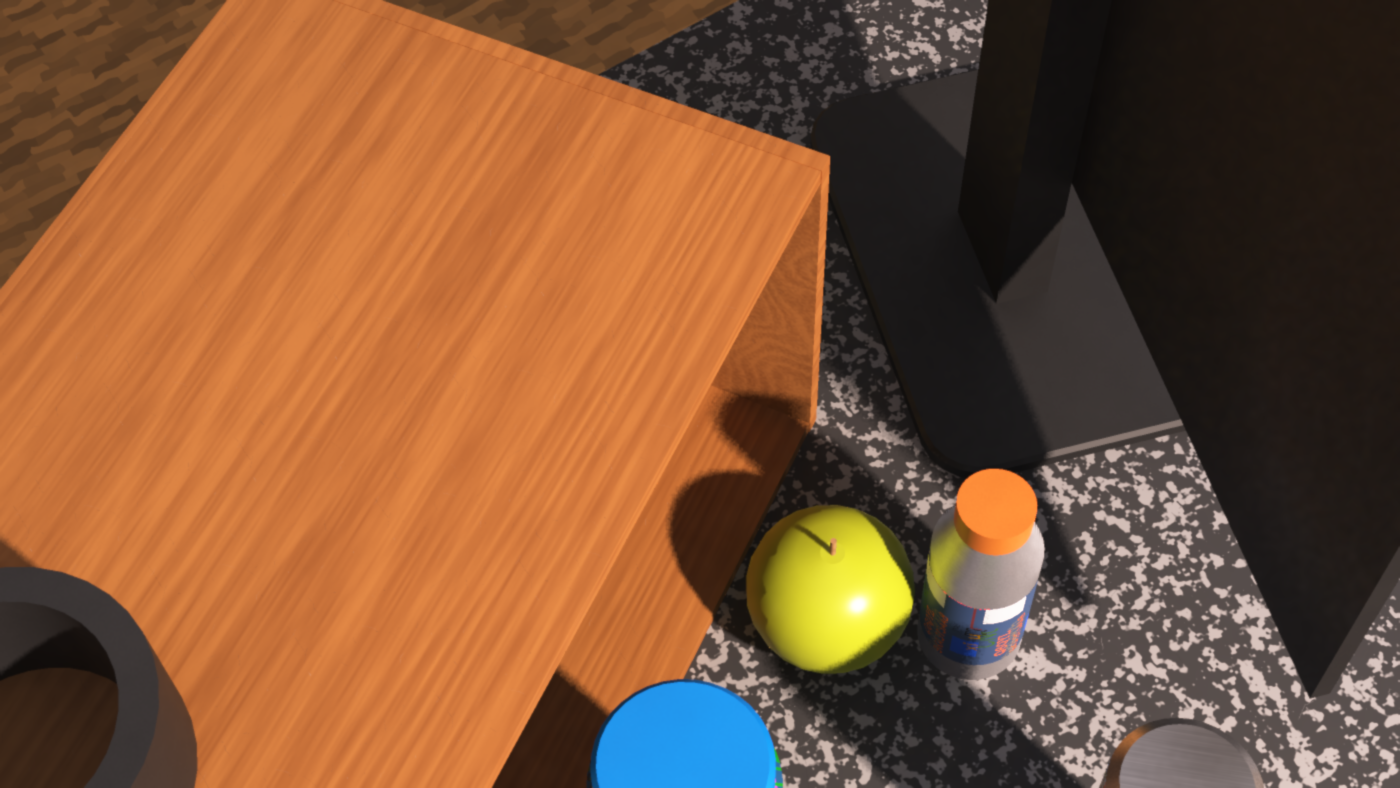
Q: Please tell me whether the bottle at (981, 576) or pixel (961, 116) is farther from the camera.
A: pixel (961, 116)
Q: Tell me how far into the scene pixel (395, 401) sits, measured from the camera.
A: 693 millimeters
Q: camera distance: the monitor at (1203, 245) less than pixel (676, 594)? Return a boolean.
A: true
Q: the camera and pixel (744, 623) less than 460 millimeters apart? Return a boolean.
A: false
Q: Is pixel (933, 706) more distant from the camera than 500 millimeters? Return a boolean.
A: true
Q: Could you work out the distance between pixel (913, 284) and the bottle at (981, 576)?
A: 205 millimeters
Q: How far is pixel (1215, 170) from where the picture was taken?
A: 707 millimeters
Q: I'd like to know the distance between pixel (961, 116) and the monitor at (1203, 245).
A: 268 millimeters
